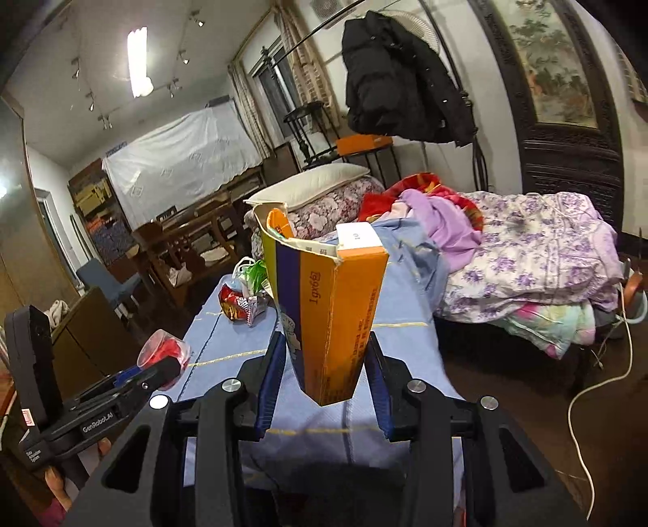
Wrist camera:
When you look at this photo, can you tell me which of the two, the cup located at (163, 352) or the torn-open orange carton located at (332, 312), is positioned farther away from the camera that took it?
the cup
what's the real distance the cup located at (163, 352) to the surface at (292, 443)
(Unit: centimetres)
18.0 centimetres
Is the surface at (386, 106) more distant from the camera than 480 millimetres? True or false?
true
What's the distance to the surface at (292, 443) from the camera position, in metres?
0.246 metres
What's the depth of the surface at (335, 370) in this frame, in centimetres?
10.7 centimetres
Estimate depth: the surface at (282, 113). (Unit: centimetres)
246.5 centimetres
